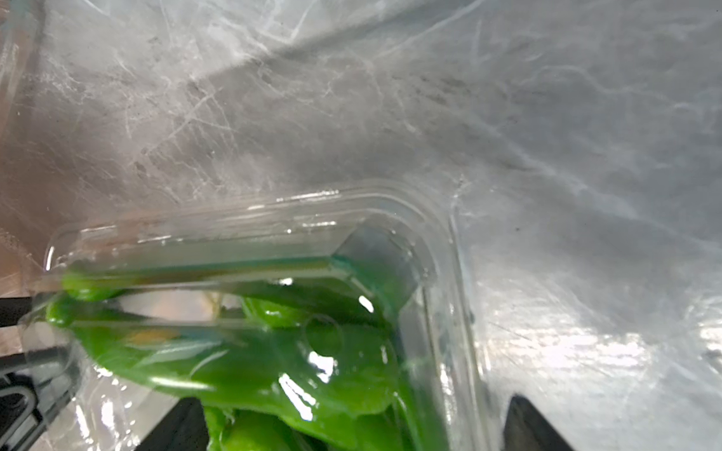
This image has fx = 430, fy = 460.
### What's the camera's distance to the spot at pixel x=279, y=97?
16.0 cm or so.

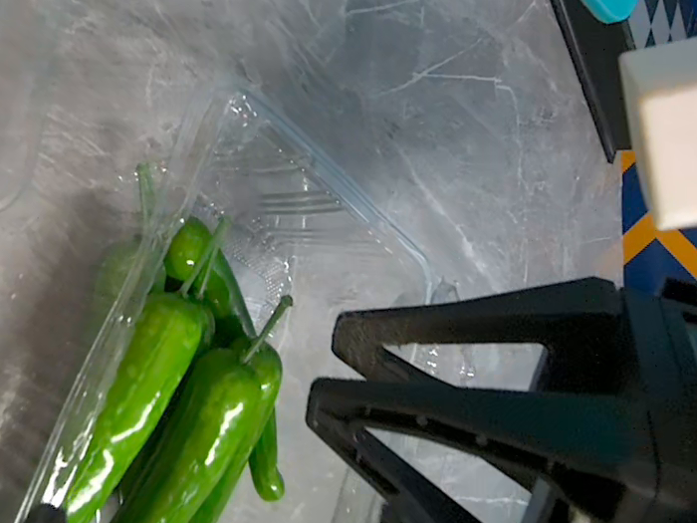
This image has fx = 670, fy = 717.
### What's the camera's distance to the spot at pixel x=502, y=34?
42.2 cm or so.

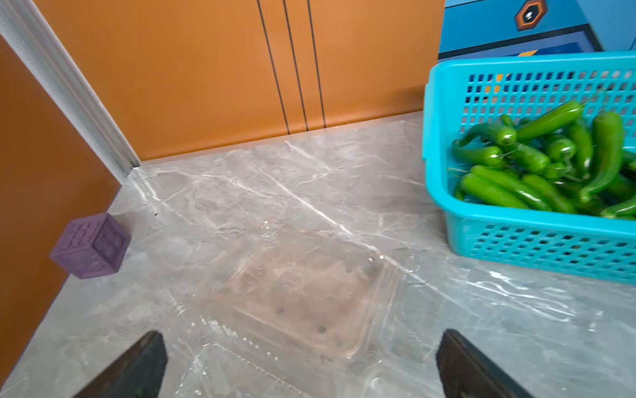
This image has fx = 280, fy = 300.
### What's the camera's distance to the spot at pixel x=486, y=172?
33.9 cm or so.

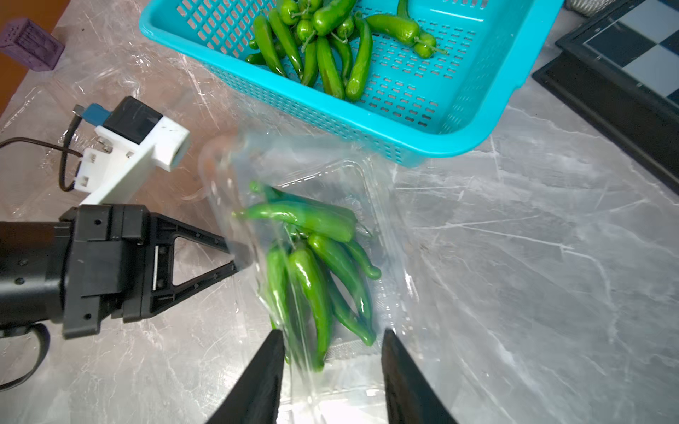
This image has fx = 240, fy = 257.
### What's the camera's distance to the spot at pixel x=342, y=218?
19.7 cm or so.

